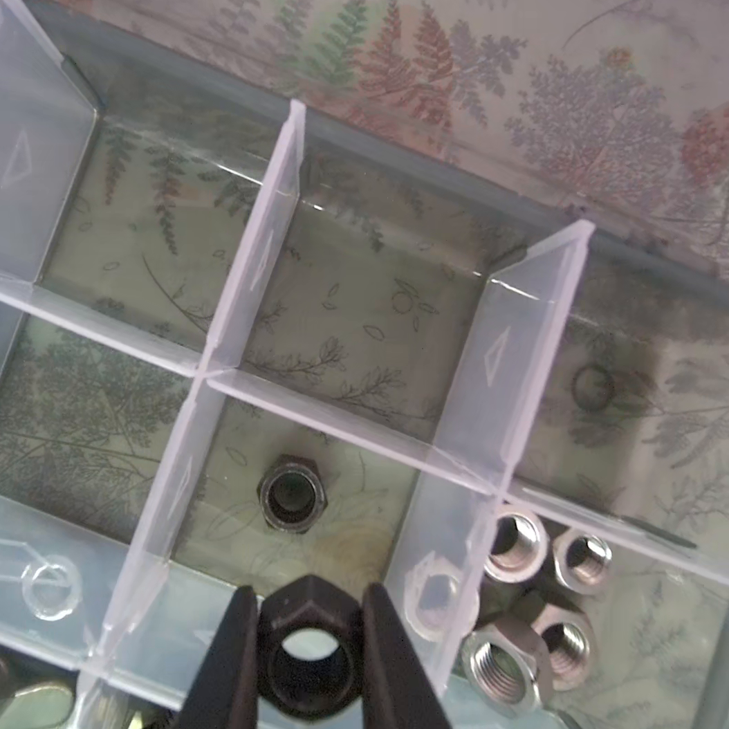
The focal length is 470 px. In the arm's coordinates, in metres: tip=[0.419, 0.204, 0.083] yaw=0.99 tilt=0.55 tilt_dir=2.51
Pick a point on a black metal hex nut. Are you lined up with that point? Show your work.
Black metal hex nut: at (306, 693)
Where the gripper would land: (306, 617)
Offset right in the image ~ -0.001 m
Offset up in the image ~ -0.010 m
Image right, in the arm's axes = (cos(yaw), sin(yaw)) = (cos(0.99), sin(0.99)) = (0.549, 0.836)
Image up, in the arm's axes = (-sin(yaw), cos(yaw)) = (-0.836, 0.549)
Move = offset right * image right + offset up * image up = -0.001 * (0.549, 0.836) + (-0.010) * (-0.836, 0.549) = (0.008, -0.006) m
Goal = tip + move = (0.419, 0.204) + (0.008, -0.006) = (0.427, 0.198) m
Distance to move = sqrt(0.008**2 + (-0.006)**2) = 0.010 m
Lined up (within 0.02 m)? 0.010 < 0.02, so yes
